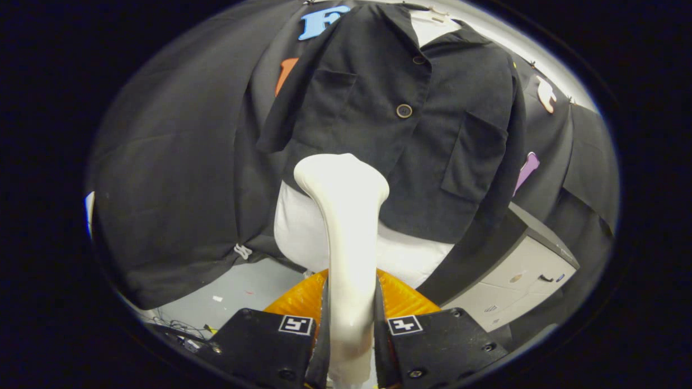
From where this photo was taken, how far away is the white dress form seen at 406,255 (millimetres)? 270 millimetres
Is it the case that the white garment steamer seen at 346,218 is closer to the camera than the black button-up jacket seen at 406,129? yes
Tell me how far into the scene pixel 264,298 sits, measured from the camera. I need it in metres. 0.850 metres
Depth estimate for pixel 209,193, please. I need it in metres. 0.740 metres
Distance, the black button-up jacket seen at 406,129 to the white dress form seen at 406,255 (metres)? 0.225 metres
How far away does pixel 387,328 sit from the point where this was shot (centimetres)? 5.8 centimetres
